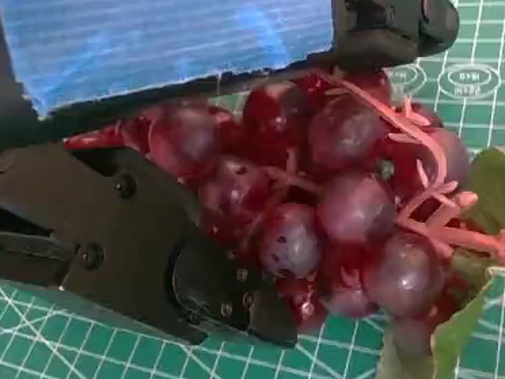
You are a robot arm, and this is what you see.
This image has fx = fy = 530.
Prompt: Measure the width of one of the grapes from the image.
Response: About 16 millimeters

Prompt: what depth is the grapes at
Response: About 113 millimeters

